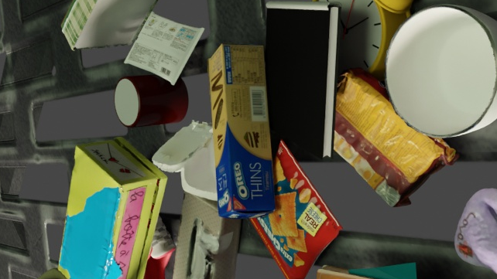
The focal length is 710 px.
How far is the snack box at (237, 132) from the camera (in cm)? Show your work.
Opposite edges: (234, 44), (247, 218)
True span ≈ 21.0 cm
Span in the image = sqrt((247 - 234)^2 + (218 - 44)^2) = 174 px
Distance = focal length * true span / span in the image = 710 * 21.0 / 174 = 85.7 cm
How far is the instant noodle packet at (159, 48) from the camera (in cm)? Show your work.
Opposite edges: (176, 22), (150, 72)
True span ≈ 8.1 cm
Span in the image = sqrt((176 - 150)^2 + (72 - 22)^2) = 56 px
Distance = focal length * true span / span in the image = 710 * 8.1 / 56 = 102.7 cm
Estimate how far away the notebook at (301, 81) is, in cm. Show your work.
Opposite edges: (303, 2), (298, 159)
True span ≈ 17.0 cm
Span in the image = sqrt((303 - 298)^2 + (159 - 2)^2) = 157 px
Distance = focal length * true span / span in the image = 710 * 17.0 / 157 = 76.9 cm
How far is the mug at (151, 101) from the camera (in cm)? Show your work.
Opposite edges: (114, 101), (188, 101)
True span ≈ 10.9 cm
Span in the image = 188 - 114 = 74 px
Distance = focal length * true span / span in the image = 710 * 10.9 / 74 = 104.6 cm
